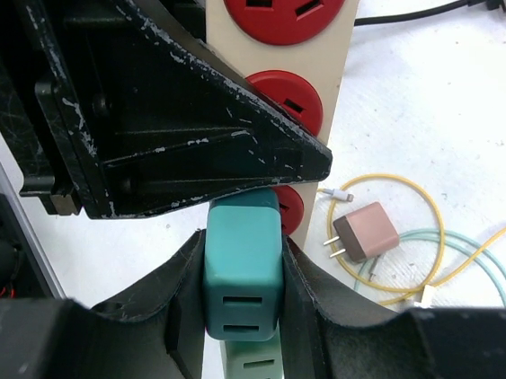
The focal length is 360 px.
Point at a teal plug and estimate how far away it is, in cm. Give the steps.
Position in the image: (244, 242)
Opposite edges: (243, 193), (243, 340)
Size in pixels = 340 - 193 = 147 px
Physical size ≈ 5.2 cm
Depth = focal length · physical size / size in pixels = 360 · 5.2 / 147 = 12.7 cm
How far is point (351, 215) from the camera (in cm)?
31.0
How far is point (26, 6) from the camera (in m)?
0.075
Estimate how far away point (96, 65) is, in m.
0.094
